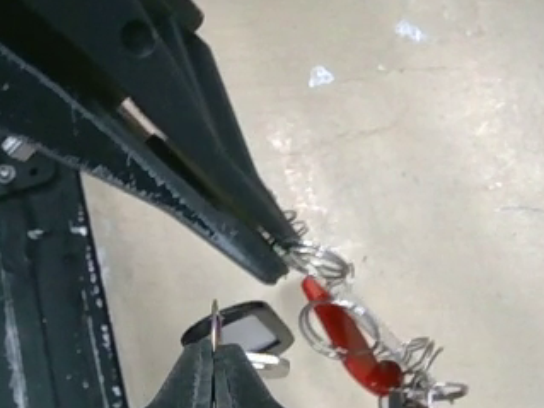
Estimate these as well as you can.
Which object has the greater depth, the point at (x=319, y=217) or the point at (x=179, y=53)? point at (x=319, y=217)
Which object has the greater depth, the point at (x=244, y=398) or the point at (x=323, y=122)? point at (x=323, y=122)
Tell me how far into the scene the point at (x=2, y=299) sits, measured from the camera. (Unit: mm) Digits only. 483
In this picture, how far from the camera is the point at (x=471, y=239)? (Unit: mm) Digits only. 471
